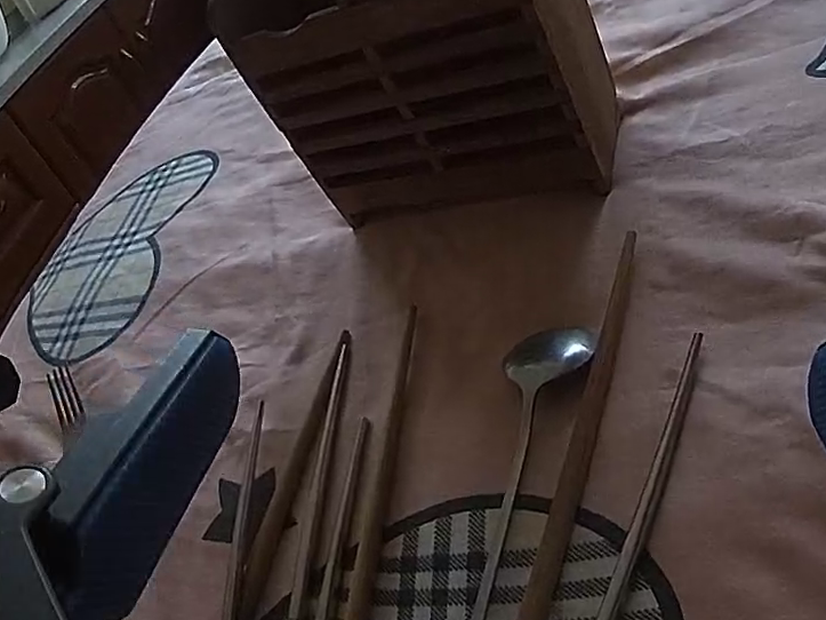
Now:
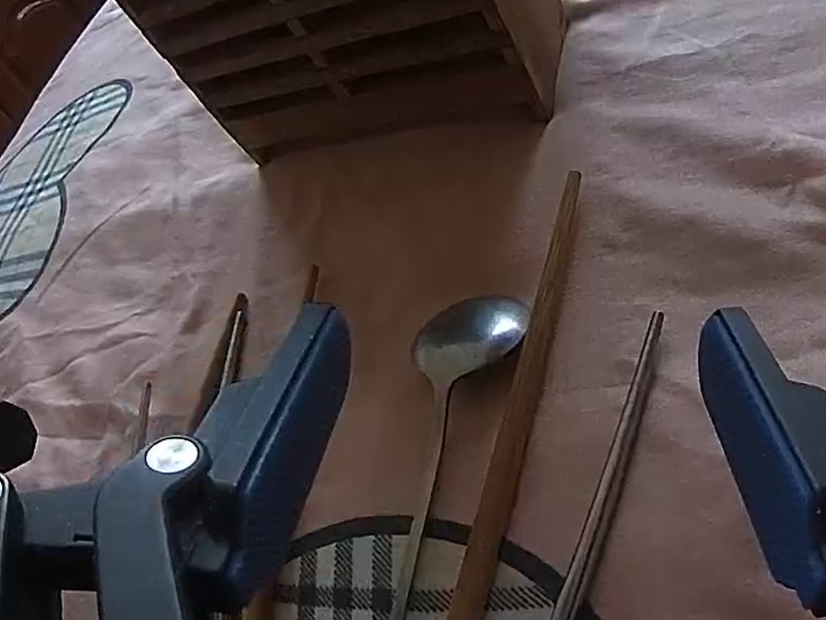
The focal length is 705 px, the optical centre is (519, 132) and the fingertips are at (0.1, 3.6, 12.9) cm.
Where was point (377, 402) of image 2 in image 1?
[468, 408]
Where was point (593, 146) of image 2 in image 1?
[645, 213]
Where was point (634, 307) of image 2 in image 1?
[679, 331]
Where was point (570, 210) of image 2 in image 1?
[628, 261]
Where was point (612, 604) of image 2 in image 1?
[666, 551]
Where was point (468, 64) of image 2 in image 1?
[544, 147]
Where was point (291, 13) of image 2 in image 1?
[402, 100]
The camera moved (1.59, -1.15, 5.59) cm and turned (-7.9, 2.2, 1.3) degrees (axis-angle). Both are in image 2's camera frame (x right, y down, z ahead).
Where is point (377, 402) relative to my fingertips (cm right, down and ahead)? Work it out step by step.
In image 1: (468, 408)
Lens distortion: large, but it has little effect on this depth
With the camera's turn undone = (468, 408) rotated by (7.9, -2.2, -1.3) degrees = (448, 303)
Parallax in y = 303 - 402 = -99 px
Pixels from centre = 303 - 132 = 171 px
Depth = (focal length * move down - pixels from centre * move ahead) / parallax = (705 * (-1.15) - 171 * 5.59) / (-99) = (-810.75 - 955.89) / (-99) = -1766.64 / (-99) = 17.8 cm
Right of the camera ~ -3.8 cm
Down from the camera ~ 7.3 cm
From the fingertips = (right, down, depth) - fingertips = (-3.8, 7.3, 17.8) - (0.1, 3.6, 12.9) = (-3.9, 3.7, 4.9) cm
Would closing now pinch that exact spot? no
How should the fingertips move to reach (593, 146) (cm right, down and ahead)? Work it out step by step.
In image 1: (645, 213)
Lens distortion: small
With the camera's turn undone = (645, 213) rotated by (7.9, -2.2, -1.3) degrees = (617, 113)
Parallax in y = 113 - 146 = -33 px
Pixels from centre = 113 - 132 = -19 px
Depth = (focal length * move down - pixels from centre * move ahead) / parallax = (705 * (-1.15) - (-19) * 5.59) / (-33) = (-810.75 - (-106.21)) / (-33) = -704.54 / (-33) = 21.3 cm
Right of the camera = (x - centre x) * depth / focal length = (593 - 519) * 21.3 / 705 = 2.2 cm
Down from the camera = (y - centre y) * depth / focal length = (146 - 132) * 21.3 / 705 = 0.4 cm
From the fingertips = (right, down, depth) - fingertips = (2.2, 0.4, 21.3) - (0.1, 3.6, 12.9) = (2.1, -3.2, 8.4) cm
Would closing now pinch that exact spot? no
